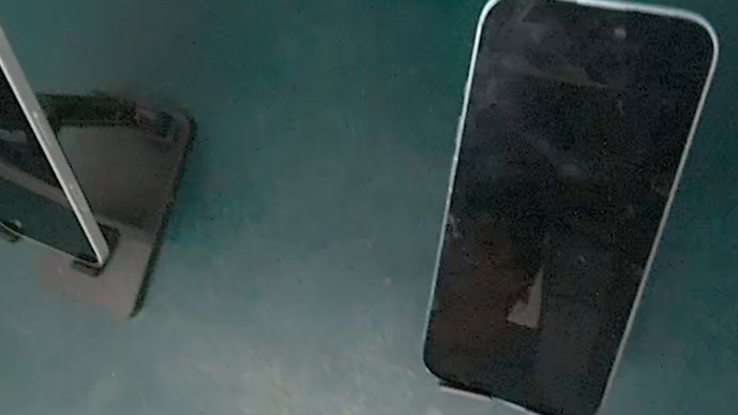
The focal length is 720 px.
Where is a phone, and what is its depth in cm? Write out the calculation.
Location: (586, 71)
Edge pixels: (485, 395), (611, 1)
Span in the image = sqrt((611 - 485)**2 + (395 - 1)**2) = 414 px
Physical span ~ 14.2 cm
Depth = focal length * physical span / span in the image = 720 * 14.2 / 414 = 24.7 cm
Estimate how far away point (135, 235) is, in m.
0.410
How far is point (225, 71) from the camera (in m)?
0.412
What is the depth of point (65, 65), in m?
0.447
